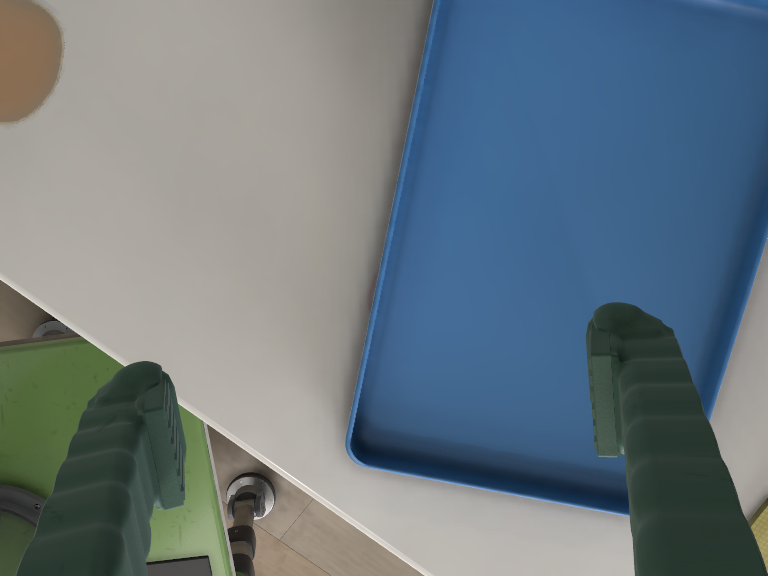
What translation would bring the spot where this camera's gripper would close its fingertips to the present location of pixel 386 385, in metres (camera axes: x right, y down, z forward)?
(0.002, 0.022, 0.151)

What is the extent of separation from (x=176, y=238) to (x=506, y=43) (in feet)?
0.69

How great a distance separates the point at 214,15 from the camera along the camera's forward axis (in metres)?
0.35

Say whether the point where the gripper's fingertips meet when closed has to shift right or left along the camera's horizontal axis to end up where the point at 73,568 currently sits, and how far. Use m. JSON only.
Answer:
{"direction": "left", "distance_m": 0.055}

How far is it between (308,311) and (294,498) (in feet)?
3.38

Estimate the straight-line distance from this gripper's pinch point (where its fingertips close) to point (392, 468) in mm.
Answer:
159

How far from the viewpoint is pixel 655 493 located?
117 millimetres

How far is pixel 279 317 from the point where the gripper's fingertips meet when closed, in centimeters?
15.9

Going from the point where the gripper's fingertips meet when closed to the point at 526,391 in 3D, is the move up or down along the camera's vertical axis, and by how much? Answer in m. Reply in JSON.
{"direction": "down", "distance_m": 0.026}

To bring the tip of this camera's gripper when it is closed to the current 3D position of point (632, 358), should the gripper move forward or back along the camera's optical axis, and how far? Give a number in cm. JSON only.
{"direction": "back", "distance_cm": 4.3}

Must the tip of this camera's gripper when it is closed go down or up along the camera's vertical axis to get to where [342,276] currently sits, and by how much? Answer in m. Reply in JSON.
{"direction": "up", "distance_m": 0.041}

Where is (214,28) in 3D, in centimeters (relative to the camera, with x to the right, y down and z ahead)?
(-9.0, -13.8, 34.7)

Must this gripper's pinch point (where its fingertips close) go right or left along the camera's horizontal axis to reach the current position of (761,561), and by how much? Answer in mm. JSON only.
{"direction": "right", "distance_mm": 55}

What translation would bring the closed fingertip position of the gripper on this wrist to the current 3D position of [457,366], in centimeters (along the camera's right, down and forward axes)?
(4.3, 1.1, 14.9)

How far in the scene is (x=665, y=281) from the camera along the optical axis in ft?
1.21

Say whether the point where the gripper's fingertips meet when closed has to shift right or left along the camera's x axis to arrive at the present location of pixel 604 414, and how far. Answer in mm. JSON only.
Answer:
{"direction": "right", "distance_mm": 65}

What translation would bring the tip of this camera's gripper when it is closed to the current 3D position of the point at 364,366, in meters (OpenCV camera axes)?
(-0.010, 0.009, 0.131)

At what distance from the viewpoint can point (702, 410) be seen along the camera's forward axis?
14.8 centimetres

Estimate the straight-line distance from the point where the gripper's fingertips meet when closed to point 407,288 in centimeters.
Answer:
14.5

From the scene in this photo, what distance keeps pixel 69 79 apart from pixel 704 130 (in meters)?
0.34
